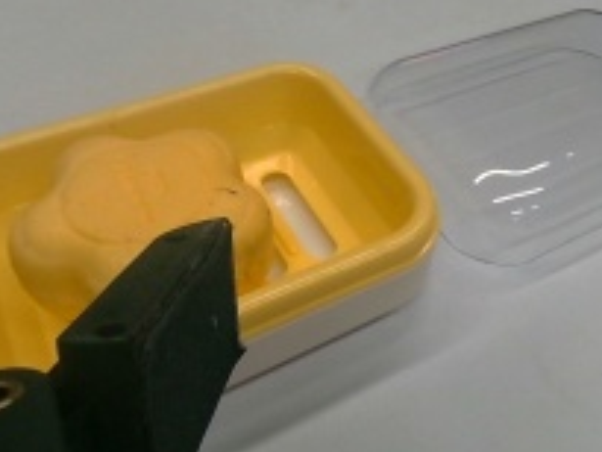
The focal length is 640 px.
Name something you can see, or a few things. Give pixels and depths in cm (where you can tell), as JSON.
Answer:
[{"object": "clear lid", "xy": [556, 130]}, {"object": "flower-shaped orange soap", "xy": [142, 206], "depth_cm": 16.5}]

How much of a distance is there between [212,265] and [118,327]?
0.81 inches

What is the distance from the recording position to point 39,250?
161 millimetres

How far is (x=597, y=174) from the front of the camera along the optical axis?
23.6 cm

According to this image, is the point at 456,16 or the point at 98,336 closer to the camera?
the point at 98,336

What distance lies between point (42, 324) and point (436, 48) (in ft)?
0.660

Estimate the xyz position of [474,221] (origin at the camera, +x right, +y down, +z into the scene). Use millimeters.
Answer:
(62, -2, 221)

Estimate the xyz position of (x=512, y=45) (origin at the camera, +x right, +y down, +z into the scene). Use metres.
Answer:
(0.101, -0.086, 0.293)

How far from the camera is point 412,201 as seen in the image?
182 millimetres

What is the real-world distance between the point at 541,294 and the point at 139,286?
6.10 inches

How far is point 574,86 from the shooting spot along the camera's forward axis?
0.892 ft

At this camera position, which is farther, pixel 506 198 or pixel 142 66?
pixel 142 66

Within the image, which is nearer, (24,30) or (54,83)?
(54,83)

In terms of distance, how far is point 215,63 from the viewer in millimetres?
284

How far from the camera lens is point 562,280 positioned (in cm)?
20.3

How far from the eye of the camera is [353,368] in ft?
0.607

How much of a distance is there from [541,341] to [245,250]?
9.5 cm

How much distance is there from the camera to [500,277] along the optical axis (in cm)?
20.5
